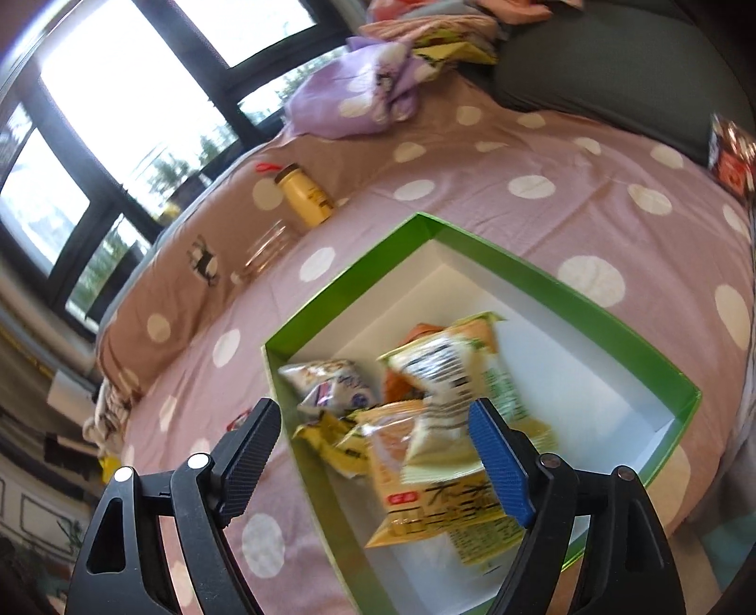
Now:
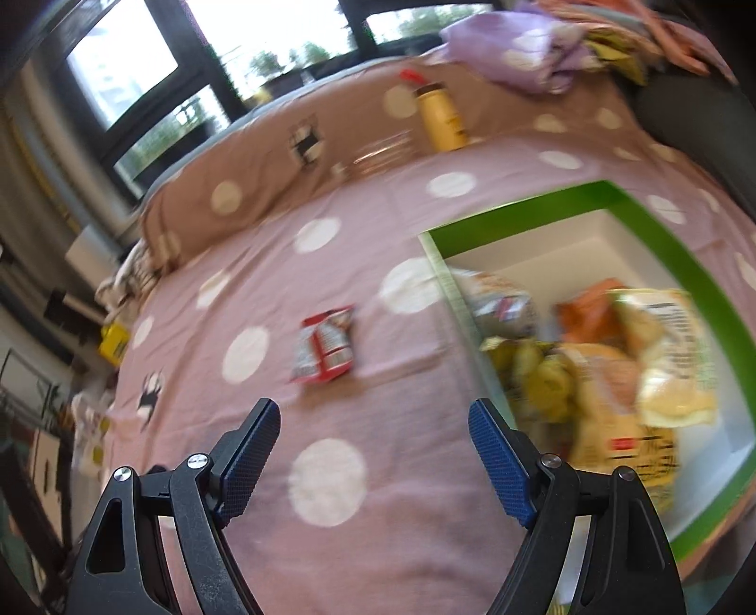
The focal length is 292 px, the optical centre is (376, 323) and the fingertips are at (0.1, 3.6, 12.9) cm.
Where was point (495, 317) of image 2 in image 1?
[315, 404]
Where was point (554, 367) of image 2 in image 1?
[350, 438]
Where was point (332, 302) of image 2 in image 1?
[242, 406]
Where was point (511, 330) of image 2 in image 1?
[340, 407]
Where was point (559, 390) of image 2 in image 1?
[360, 456]
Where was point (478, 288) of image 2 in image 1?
[305, 380]
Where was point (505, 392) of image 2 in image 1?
[319, 470]
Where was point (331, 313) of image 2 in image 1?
[242, 416]
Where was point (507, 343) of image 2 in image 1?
[309, 430]
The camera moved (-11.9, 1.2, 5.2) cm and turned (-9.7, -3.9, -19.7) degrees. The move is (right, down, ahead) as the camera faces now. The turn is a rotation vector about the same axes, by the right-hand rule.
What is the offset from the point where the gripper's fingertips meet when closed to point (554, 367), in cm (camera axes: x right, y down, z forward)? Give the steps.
Match in image 1: (350, 438)
Lens distortion: too large to triangulate
Estimated depth ≈ 13.7 cm
Right of the camera ≈ 9.8 cm
Down from the camera ≈ 2.4 cm
Offset = (right, down, depth) - fingertips = (9.8, 2.4, 13.7) - (0.1, 3.6, 12.9) = (9.7, -1.2, 0.8) cm
Between the fingers? no
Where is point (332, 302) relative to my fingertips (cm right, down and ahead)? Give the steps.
Match in image 1: (242, 406)
Lens distortion: too large to triangulate
Estimated depth ≈ 30.7 cm
Right of the camera = (x - centre x) * depth / focal length = (332 - 376) * 30.7 / 292 = -4.6 cm
Down from the camera = (y - centre y) * depth / focal length = (302 - 323) * 30.7 / 292 = -2.2 cm
Offset = (right, down, depth) - fingertips = (-4.6, -2.2, 30.7) - (0.1, 3.6, 12.9) = (-4.7, -5.8, 17.8) cm
Between the fingers? no
